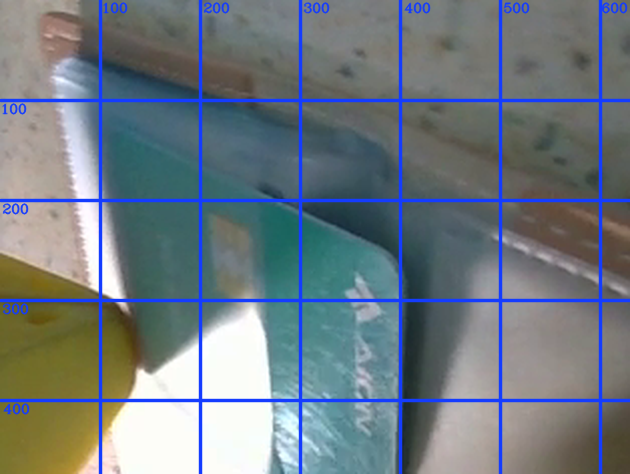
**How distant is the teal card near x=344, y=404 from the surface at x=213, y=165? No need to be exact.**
Estimated: 3cm.

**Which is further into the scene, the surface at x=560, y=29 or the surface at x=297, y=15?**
Farther: the surface at x=297, y=15

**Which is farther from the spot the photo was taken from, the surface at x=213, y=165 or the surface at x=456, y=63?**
The surface at x=213, y=165 is further away.

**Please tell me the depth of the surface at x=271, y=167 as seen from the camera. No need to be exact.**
9cm from the camera.

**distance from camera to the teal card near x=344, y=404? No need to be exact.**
About 9cm.

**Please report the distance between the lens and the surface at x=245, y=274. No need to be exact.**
10cm from the camera.

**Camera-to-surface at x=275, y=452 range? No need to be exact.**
Maybe 10cm.

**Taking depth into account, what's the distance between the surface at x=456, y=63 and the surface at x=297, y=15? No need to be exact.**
About 2cm.

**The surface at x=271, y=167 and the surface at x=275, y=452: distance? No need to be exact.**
Looks like 4cm.

